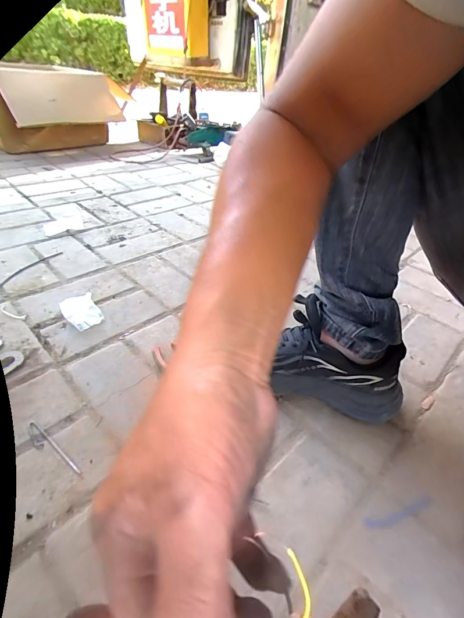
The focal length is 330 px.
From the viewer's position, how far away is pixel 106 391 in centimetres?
44.7

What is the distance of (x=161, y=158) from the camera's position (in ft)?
4.925

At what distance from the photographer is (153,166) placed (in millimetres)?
1386

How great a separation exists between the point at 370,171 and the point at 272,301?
21.9 cm

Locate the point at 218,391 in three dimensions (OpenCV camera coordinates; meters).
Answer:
(-0.005, 0.033, 0.129)

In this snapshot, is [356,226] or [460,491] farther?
[460,491]

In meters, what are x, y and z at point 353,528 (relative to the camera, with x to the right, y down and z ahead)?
(0.131, 0.236, 0.352)

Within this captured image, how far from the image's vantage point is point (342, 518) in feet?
1.173

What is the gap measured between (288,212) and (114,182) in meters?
1.104

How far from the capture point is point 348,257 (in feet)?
1.261

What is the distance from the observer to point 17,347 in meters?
0.489

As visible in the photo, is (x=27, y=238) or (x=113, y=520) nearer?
(x=113, y=520)

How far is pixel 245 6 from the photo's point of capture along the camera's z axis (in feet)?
4.387

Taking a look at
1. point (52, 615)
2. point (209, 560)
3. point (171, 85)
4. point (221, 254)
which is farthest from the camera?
point (171, 85)

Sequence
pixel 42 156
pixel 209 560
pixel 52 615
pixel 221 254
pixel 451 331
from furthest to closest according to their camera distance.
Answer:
1. pixel 42 156
2. pixel 451 331
3. pixel 52 615
4. pixel 221 254
5. pixel 209 560

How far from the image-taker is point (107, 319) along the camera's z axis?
56.2cm

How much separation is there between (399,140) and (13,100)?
58.15 inches

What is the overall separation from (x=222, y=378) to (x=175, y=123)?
5.731 ft

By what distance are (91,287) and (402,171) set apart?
1.804ft

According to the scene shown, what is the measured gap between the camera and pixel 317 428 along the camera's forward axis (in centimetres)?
43.8

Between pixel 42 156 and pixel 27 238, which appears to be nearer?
pixel 27 238

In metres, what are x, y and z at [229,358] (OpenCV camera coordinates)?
(-0.001, 0.022, 0.145)

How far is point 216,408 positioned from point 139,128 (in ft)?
5.862
